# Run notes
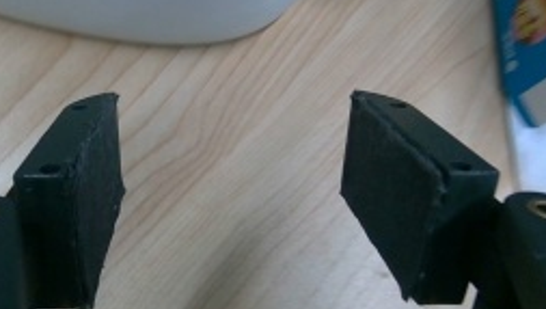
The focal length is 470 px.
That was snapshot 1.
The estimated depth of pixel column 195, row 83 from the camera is seventeen centimetres.
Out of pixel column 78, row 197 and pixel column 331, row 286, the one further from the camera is pixel column 331, row 286.
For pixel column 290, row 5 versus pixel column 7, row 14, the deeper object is pixel column 290, row 5.
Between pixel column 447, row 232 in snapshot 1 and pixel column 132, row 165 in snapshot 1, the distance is eleven centimetres.
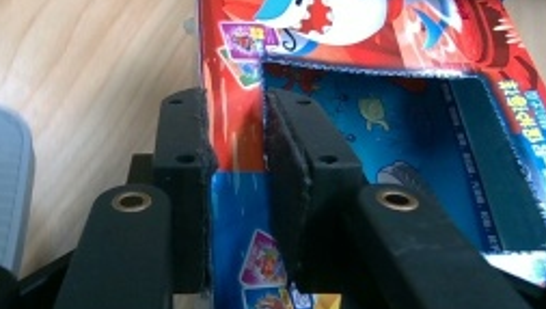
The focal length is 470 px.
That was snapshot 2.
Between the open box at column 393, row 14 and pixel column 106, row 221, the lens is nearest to pixel column 106, row 221.
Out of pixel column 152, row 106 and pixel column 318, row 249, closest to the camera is pixel column 318, row 249.
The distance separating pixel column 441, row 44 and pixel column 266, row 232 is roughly nine centimetres.
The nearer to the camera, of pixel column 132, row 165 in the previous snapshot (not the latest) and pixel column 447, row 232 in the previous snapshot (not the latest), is pixel column 447, row 232 in the previous snapshot (not the latest).
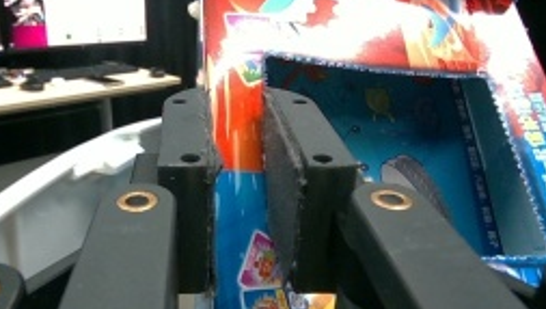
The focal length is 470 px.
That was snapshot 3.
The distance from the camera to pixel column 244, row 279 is ten centimetres.
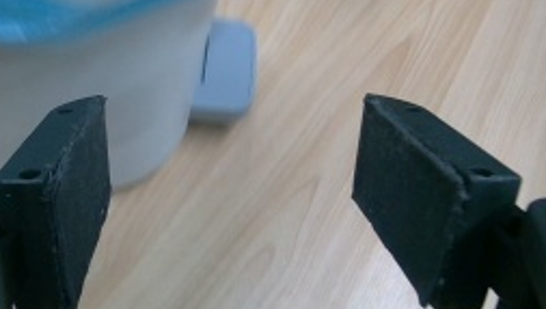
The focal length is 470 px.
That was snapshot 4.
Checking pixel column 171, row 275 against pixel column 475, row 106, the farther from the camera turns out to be pixel column 475, row 106.
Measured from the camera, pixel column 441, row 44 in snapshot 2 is fifteen centimetres away.
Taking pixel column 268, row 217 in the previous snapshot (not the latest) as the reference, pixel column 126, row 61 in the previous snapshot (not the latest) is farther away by two hundred eighteen centimetres.
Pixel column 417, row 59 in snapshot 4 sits thirty-four centimetres from the camera.
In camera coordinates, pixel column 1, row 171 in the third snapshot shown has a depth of one hundred eighty-one centimetres.
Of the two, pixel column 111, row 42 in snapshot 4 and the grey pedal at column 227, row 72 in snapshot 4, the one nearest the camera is pixel column 111, row 42 in snapshot 4.
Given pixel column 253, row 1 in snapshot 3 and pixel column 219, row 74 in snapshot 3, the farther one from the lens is pixel column 253, row 1 in snapshot 3.
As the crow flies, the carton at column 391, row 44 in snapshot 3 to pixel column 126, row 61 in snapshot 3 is two hundred thirty-one centimetres.
